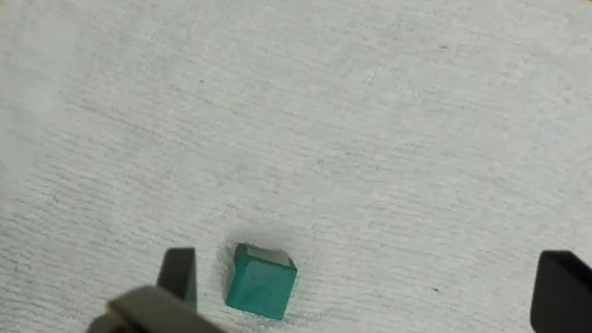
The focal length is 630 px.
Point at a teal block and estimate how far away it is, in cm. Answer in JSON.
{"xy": [260, 285], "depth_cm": 36.2}
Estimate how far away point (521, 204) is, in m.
0.393
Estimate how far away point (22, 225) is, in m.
0.368
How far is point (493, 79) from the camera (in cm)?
37.9
